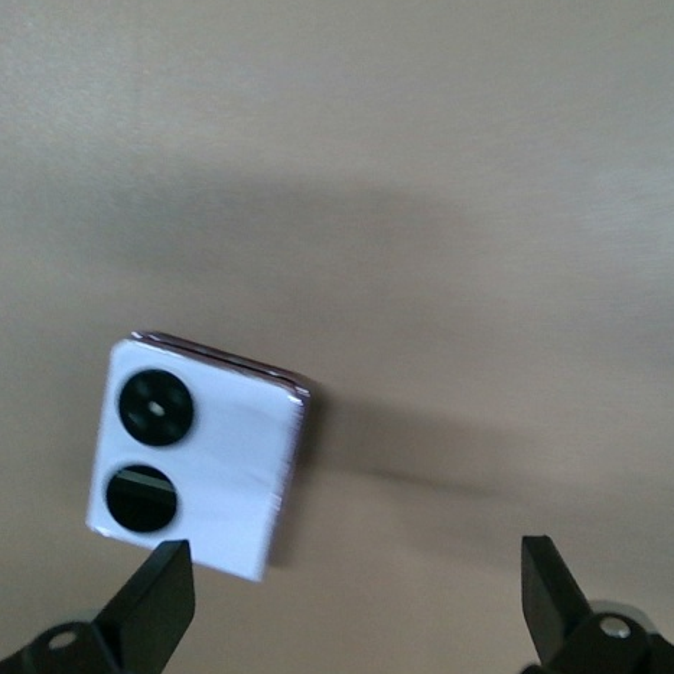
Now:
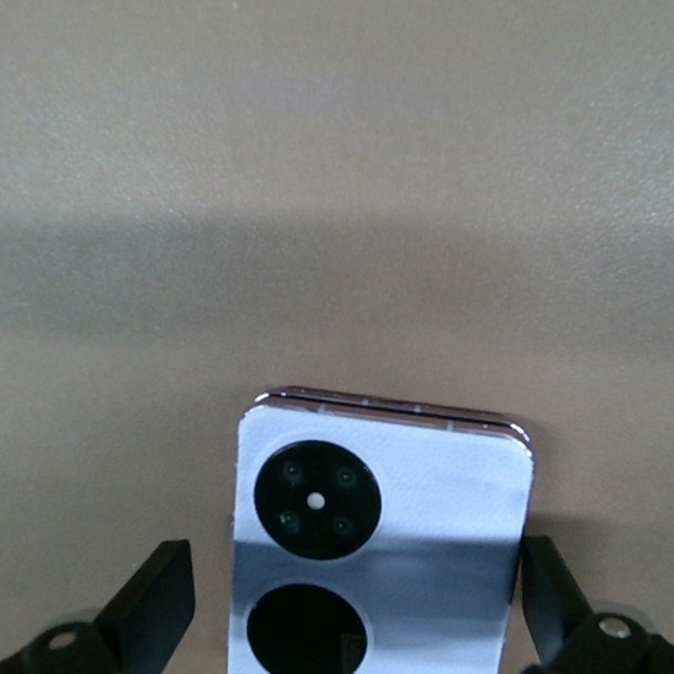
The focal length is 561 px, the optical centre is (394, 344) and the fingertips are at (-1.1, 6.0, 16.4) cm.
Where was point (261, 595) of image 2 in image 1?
[115, 468]
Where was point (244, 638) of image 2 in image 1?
[102, 496]
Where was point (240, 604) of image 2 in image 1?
[100, 472]
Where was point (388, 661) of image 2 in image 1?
[191, 521]
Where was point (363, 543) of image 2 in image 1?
[183, 441]
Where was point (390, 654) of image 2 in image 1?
[193, 516]
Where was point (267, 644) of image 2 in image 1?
[117, 501]
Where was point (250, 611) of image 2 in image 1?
[107, 477]
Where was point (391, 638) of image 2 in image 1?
[195, 506]
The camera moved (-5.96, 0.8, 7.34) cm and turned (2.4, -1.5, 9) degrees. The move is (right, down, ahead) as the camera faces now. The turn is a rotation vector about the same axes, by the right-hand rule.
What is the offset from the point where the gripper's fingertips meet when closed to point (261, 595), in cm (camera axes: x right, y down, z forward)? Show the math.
In image 1: (115, 468)
Lens distortion: small
Corrected for the turn = (115, 468) rotated by (-2.4, 1.5, -9) degrees = (154, 532)
Parallax in x = 154 - 261 = -107 px
Pixels from centre = 154 - 394 = -240 px
Depth = (focal length · move right - pixels from centre · move ahead) / parallax = (561 · (-5.96) - (-240) · 7.34) / (-107) = (-3343.56 - (-1761.6)) / (-107) = -1581.96 / (-107) = 14.8 cm
Right of the camera = (x - centre x) · depth / focal length = (261 - 394) · 14.8 / 561 = -3.5 cm
Down from the camera = (y - centre y) · depth / focal length = (595 - 344) · 14.8 / 561 = 6.6 cm
Offset = (right, down, depth) - fingertips = (-3.5, 6.6, 14.8) - (-1.1, 6.0, 16.4) = (-2.4, 0.6, -1.6) cm
Would the fingertips close on that exact spot? maybe
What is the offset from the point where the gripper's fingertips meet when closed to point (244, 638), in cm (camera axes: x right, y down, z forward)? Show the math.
In image 1: (102, 496)
Lens distortion: small
Corrected for the turn = (102, 496) rotated by (-2.4, 1.5, -9) degrees = (146, 562)
Parallax in x = 146 - 244 = -98 px
Pixels from centre = 146 - 394 = -248 px
Depth = (focal length · move right - pixels from centre · move ahead) / parallax = (561 · (-5.96) - (-248) · 7.34) / (-98) = (-3343.56 - (-1820.32)) / (-98) = -1523.24 / (-98) = 15.5 cm
Right of the camera = (x - centre x) · depth / focal length = (244 - 394) · 15.5 / 561 = -4.1 cm
Down from the camera = (y - centre y) · depth / focal length = (638 - 344) · 15.5 / 561 = 8.1 cm
Offset = (right, down, depth) - fingertips = (-4.1, 8.1, 15.5) - (-1.1, 6.0, 16.4) = (-3.0, 2.1, -0.9) cm
Would the fingertips close on that exact spot? no
